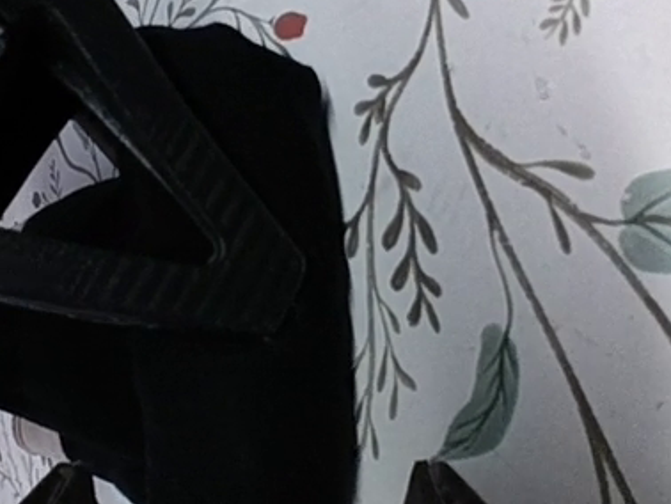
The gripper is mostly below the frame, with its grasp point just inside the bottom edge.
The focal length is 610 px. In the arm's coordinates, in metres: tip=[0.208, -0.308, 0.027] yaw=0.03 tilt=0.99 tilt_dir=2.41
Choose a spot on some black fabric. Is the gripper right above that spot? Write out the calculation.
Black fabric: pixel (226, 432)
Going straight down, the gripper lands at: (290, 483)
Gap right in the picture ≈ -0.009 m
Gap up in the picture ≈ 0.009 m
Picture right, in the arm's axes = (cos(yaw), sin(yaw)) = (cos(0.03), sin(0.03)) = (1.000, 0.030)
Picture up, in the arm's axes = (-sin(yaw), cos(yaw)) = (-0.030, 1.000)
Move = gap right · picture right + gap up · picture up = -0.009 · (1.000, 0.030) + 0.009 · (-0.030, 1.000) = (-0.009, 0.009) m
New position = tip + move = (0.208, -0.308) + (-0.009, 0.009) = (0.199, -0.299) m
Distance to move = √((-0.009)² + 0.009²) = 0.013 m
Lined up (within 0.02 m)? 0.013 < 0.02, so yes
